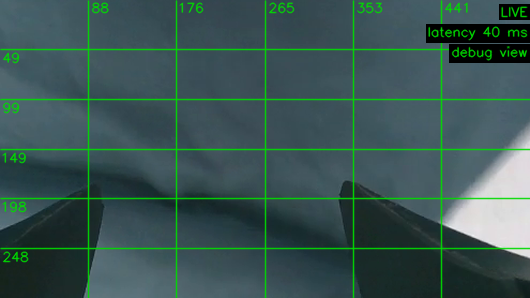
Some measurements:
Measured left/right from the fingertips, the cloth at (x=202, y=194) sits 11 mm left.
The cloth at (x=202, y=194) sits 237 mm from the camera.
